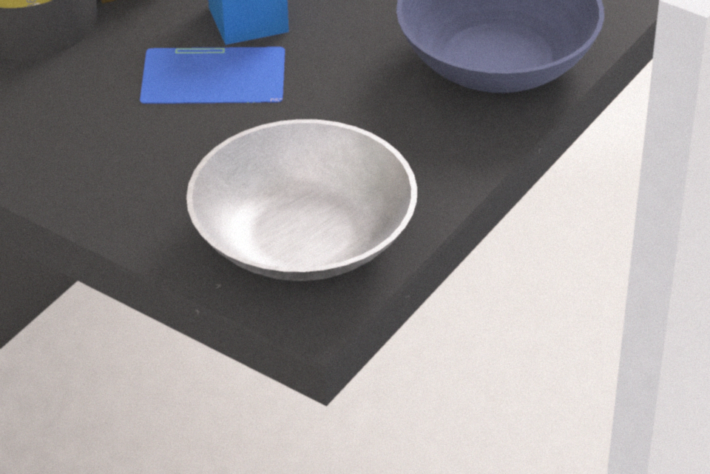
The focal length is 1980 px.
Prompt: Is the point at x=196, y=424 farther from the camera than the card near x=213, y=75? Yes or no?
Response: yes

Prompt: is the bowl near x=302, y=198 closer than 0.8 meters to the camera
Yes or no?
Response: no

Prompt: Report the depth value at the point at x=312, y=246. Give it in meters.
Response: Its depth is about 1.09 meters.

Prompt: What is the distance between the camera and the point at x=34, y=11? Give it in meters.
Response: I'd estimate 1.20 meters.

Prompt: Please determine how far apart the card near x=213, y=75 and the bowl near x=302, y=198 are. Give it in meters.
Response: I'd say 0.13 meters.

